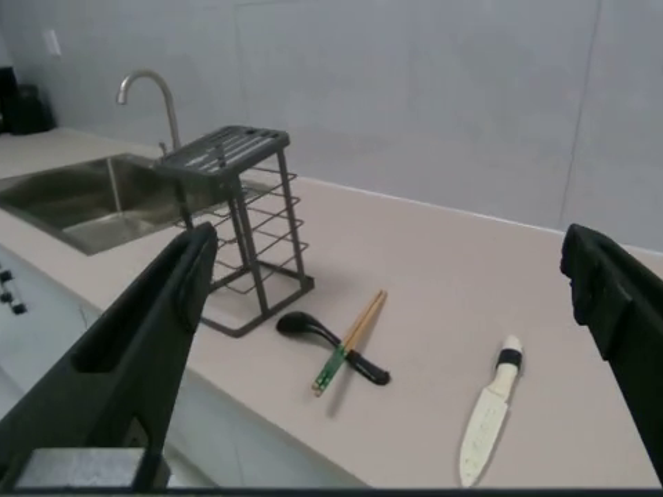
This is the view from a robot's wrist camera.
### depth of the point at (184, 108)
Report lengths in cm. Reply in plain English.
Roughly 131.5 cm.

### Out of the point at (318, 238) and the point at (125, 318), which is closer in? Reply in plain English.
That would be the point at (125, 318).

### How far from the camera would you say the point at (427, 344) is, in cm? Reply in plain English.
I'd estimate 52.8 cm.

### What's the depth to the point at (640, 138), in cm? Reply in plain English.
67.0 cm or so.

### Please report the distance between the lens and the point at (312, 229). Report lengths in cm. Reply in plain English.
Looks like 82.8 cm.

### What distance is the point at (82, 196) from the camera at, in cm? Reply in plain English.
I'd say 135.2 cm.

